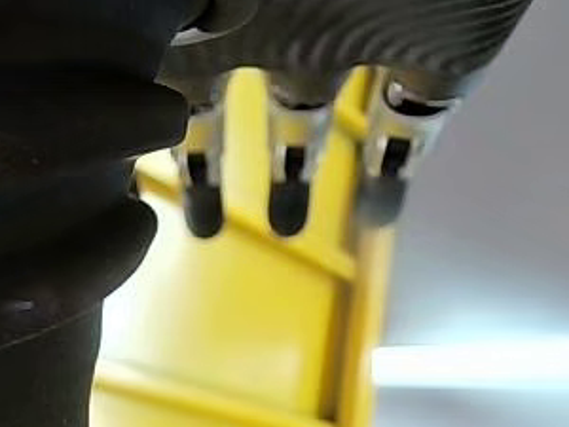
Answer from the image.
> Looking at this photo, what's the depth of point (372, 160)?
Relative to the camera, point (372, 160) sits at a depth of 15.5 cm.
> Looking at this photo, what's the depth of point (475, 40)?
Relative to the camera, point (475, 40) sits at a depth of 9.5 cm.
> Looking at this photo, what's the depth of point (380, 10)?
Relative to the camera, point (380, 10) sits at a depth of 8.5 cm.
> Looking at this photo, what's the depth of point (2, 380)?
Relative to the camera, point (2, 380) sits at a depth of 5.9 cm.
